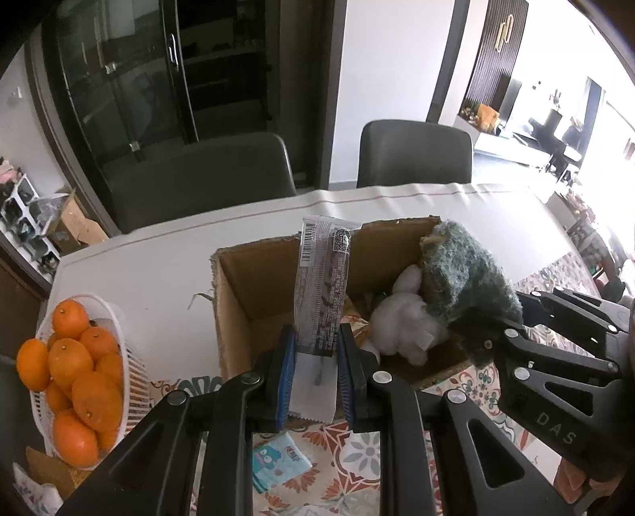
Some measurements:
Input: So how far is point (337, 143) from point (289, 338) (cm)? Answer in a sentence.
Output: The vector from point (337, 143) to point (289, 338) has a length of 137.3 cm.
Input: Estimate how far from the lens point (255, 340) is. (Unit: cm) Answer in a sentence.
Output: The camera depth at point (255, 340) is 29.3 cm.
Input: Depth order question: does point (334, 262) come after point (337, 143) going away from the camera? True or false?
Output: false
